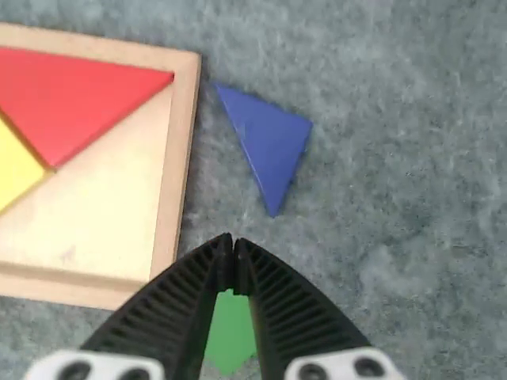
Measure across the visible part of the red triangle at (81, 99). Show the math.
Actual size ≈ 4.3 cm
Edges: (73, 155), (87, 59)
Apparent size = √((87 − 73)² + (155 − 59)²) = 97 px
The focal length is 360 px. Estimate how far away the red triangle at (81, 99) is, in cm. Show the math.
Distance = focal length × actual size / apparent size = 360 × 4.3 / 97 = 16.0 cm
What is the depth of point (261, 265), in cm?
11.2
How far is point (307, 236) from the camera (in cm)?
17.6
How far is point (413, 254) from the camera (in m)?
0.177
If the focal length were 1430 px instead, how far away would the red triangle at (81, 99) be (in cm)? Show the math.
Distance = focal length × actual size / apparent size = 1430 × 4.3 / 97 = 63.4 cm
